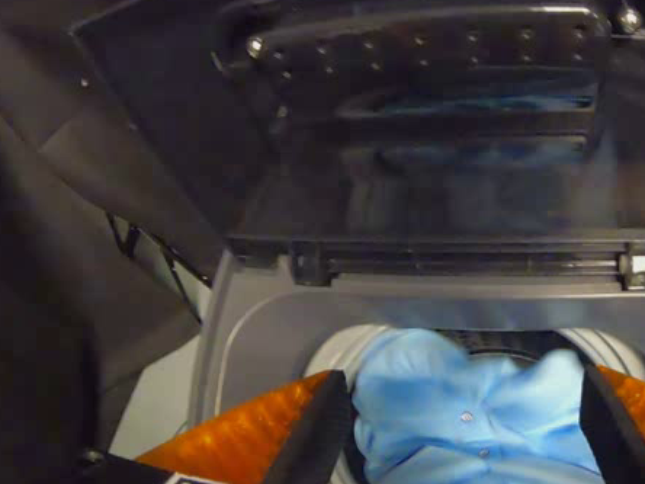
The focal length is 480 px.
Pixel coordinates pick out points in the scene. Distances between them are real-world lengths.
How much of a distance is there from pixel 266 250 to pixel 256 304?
1.70 inches

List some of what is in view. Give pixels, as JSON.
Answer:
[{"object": "washing machine", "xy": [477, 336]}, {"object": "light blue garment", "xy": [477, 460]}, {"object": "dark transparent lid", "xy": [455, 89]}]

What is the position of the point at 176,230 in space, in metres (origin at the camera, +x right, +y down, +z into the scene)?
(-0.300, -0.020, 0.942)

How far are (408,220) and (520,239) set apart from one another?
0.212 feet

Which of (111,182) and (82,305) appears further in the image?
(82,305)

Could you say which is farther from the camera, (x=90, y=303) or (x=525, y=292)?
(x=90, y=303)

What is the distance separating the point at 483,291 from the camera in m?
0.26

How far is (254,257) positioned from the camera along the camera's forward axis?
1.111 ft

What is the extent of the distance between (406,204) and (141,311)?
1098mm

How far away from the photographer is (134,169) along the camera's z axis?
0.83m

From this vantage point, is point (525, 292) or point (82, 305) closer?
point (525, 292)

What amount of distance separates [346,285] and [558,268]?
0.431 ft

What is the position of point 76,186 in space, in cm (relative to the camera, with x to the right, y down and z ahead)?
(-49.8, -10.4, 84.8)

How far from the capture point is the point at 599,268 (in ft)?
0.79

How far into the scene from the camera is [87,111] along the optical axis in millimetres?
729

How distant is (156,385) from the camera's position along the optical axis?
48.47 inches

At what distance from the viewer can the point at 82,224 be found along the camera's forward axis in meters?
0.93

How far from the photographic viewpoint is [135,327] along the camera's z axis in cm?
118.8
